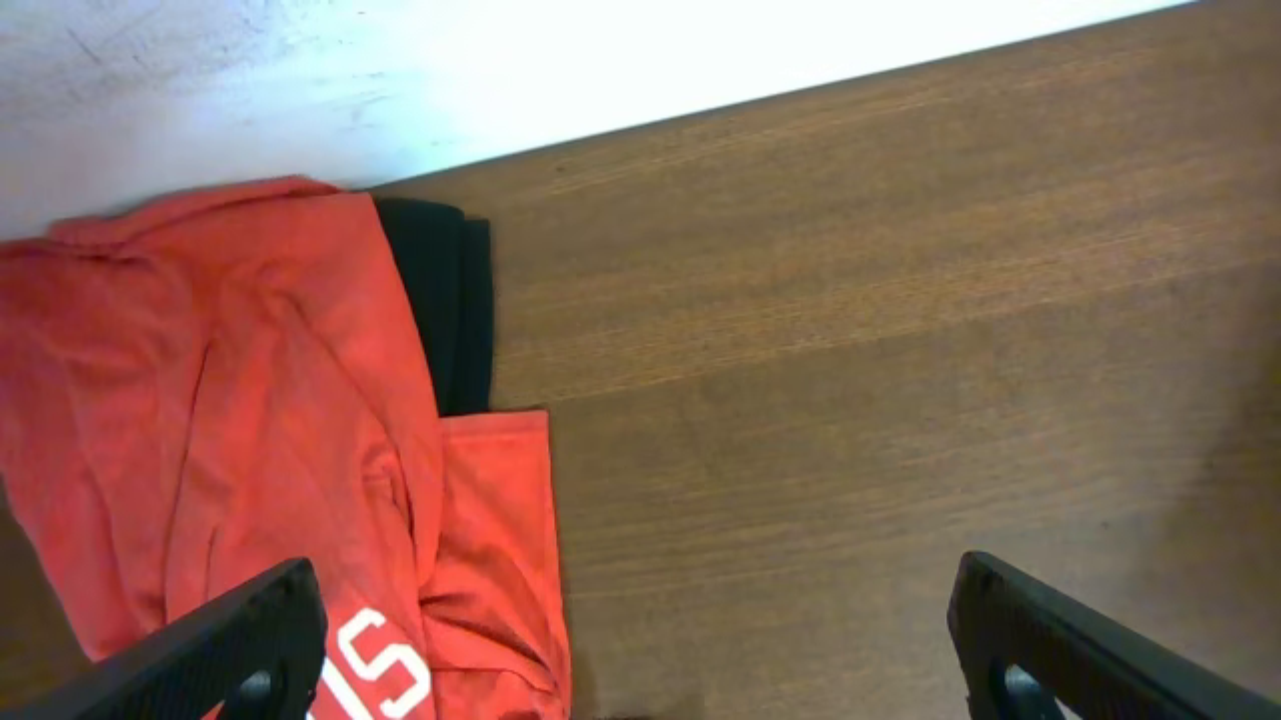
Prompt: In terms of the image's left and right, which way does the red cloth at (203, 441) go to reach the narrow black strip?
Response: right

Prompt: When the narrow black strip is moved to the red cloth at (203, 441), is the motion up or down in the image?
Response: down

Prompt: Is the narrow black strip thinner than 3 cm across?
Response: No.

